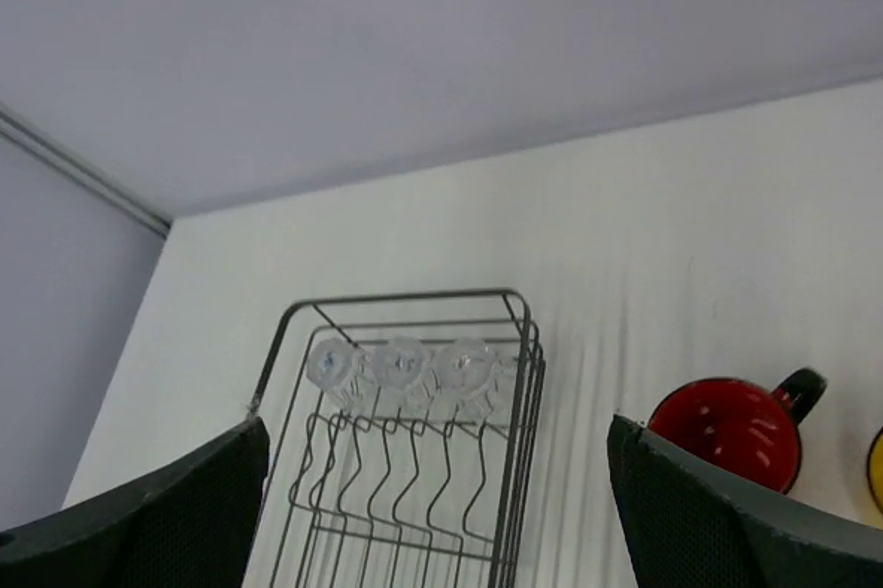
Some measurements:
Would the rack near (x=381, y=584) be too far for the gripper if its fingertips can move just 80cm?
No.
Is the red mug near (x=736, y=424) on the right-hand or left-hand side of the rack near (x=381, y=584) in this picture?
Right.
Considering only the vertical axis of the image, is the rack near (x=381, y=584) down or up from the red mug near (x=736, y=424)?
Down.
